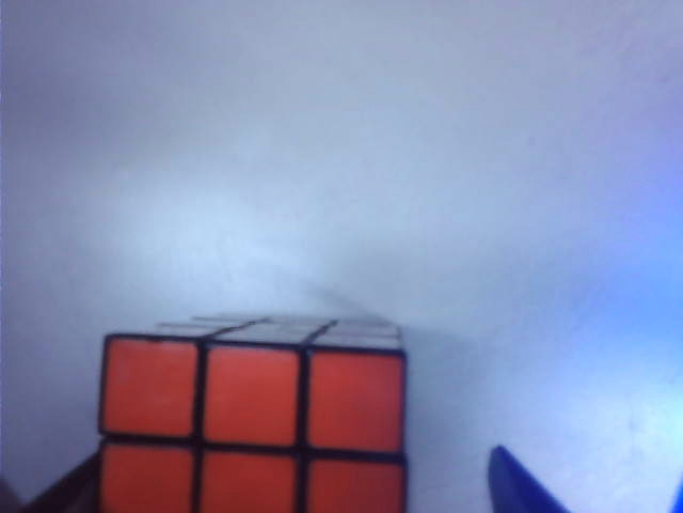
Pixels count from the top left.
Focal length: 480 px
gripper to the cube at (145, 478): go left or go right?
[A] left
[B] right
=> [A]
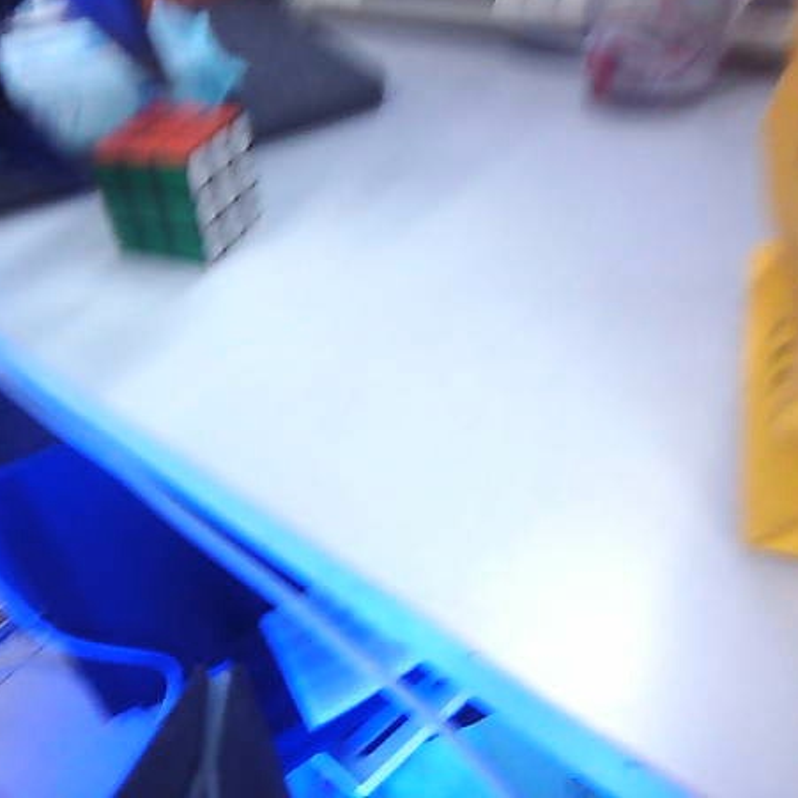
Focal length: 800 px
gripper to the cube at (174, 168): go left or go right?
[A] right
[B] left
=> [B]
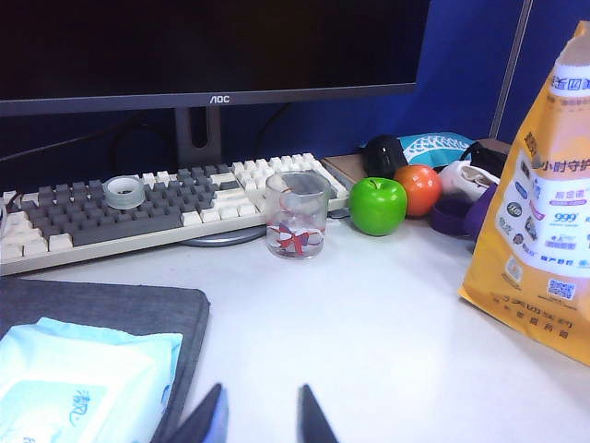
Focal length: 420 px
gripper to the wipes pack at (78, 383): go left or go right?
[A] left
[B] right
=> [A]
